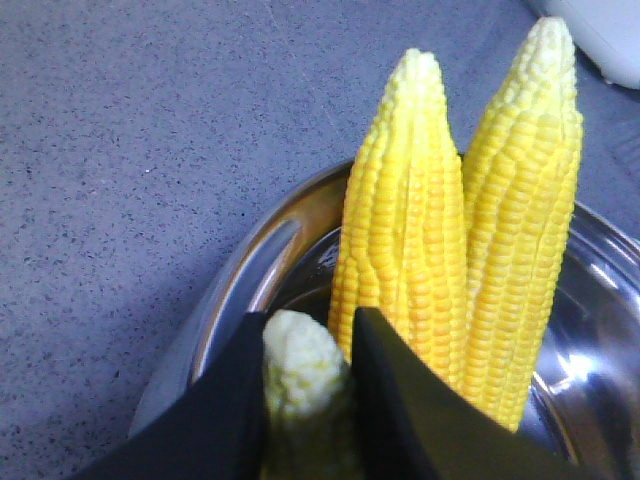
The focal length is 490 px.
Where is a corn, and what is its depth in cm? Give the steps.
Location: (401, 255)
Opposite edges: (344, 209), (462, 220)
Size in the image = √((462 - 344)² + (220 - 209)²) = 119 px
True size ≈ 4.1 cm
Depth = focal length · true size / size in the image = 490 · 4.1 / 119 = 16.9 cm
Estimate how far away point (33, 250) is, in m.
0.266
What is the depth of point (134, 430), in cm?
18.6
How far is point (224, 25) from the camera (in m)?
0.437
